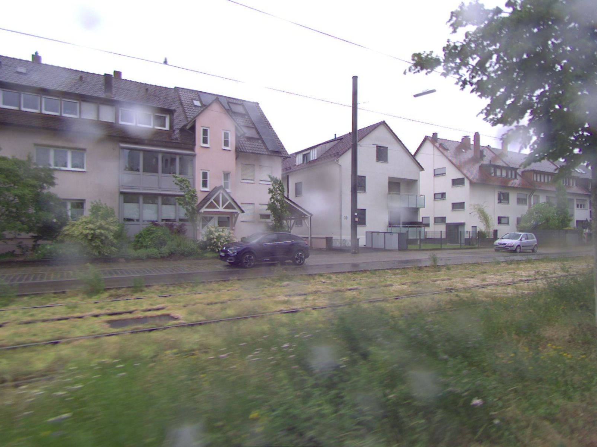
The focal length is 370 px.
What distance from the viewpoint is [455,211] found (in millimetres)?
41118

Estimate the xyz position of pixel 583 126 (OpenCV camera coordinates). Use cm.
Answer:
(354, -117, 474)

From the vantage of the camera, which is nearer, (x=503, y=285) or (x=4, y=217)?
(x=503, y=285)

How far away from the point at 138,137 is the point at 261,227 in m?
10.0

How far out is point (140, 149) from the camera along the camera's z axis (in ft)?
71.0

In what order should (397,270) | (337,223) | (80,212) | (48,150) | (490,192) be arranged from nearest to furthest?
(397,270), (80,212), (48,150), (337,223), (490,192)

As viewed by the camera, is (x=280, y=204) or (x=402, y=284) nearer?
(x=402, y=284)

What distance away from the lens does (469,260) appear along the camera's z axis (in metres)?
16.6

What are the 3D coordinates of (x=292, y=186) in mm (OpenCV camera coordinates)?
(-673, -3598, 37100)

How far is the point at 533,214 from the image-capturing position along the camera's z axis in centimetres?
3855

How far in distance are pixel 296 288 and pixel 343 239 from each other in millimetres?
22177

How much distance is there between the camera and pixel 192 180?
23.2 m

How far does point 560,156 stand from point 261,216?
73.9ft

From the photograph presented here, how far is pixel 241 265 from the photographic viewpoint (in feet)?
51.5

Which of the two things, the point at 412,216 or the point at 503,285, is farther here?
the point at 412,216

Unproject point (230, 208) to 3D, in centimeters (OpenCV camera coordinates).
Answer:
(-459, -96, 2431)

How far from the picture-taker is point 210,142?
2392 centimetres

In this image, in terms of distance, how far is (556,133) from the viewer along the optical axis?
4991mm

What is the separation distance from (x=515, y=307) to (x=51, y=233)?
65.0 ft

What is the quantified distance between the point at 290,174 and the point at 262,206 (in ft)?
37.3

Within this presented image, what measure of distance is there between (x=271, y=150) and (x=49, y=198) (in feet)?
46.7

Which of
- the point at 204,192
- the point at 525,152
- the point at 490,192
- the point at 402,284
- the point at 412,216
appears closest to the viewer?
the point at 525,152

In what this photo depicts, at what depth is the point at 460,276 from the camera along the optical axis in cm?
1168
